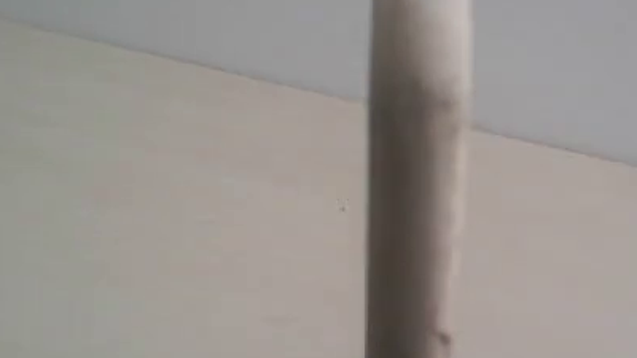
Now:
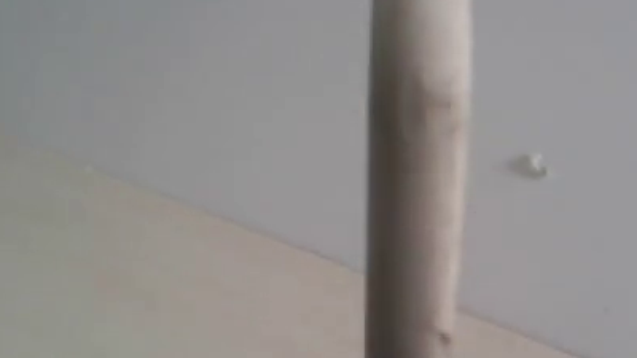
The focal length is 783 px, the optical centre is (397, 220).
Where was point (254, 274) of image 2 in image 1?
[22, 89]
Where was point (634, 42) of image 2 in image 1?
out of view
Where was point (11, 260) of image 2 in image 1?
out of view
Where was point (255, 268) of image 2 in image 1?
[23, 81]
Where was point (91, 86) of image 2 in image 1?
out of view
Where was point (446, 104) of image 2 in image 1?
moved
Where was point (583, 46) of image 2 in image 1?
out of view
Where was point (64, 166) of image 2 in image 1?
out of view
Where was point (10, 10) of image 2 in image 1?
out of view
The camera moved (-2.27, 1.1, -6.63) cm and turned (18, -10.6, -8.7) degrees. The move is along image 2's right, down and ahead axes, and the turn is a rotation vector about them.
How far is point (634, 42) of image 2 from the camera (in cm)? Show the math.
Match in image 1: out of view, so can't triangulate
Depth ≈ 50.3 cm
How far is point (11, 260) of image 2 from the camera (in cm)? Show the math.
Match in image 1: out of view, so can't triangulate
Depth ≈ 49.4 cm
